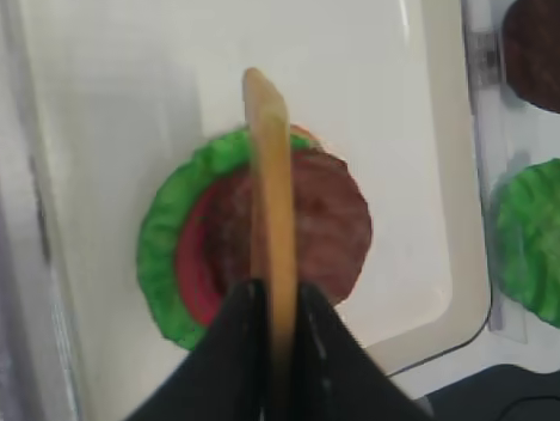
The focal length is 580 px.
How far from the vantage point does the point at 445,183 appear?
0.377 meters

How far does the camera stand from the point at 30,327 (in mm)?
280

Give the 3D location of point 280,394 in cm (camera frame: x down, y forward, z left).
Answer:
(3.1, 10.1, 0.0)

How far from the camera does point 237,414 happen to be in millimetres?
77

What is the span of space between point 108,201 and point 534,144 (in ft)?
0.977

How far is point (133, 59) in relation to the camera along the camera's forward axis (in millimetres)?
292

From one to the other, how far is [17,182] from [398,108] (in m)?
0.220

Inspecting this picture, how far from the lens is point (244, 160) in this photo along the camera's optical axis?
295 mm

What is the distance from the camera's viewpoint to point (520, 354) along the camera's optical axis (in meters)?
0.429

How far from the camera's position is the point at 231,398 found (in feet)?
0.258

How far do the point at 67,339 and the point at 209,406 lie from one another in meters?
0.237

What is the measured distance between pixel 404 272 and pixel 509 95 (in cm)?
13.7

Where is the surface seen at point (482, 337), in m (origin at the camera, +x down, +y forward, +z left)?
(0.086, 0.409, -0.138)

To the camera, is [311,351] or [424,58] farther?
[424,58]

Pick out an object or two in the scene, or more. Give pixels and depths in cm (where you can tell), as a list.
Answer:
- white tray [188,29]: 30.2 cm
- cheese [270,187]

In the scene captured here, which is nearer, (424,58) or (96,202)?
(96,202)

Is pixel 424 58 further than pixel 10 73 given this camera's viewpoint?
Yes

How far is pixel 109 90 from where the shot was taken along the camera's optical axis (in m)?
0.289
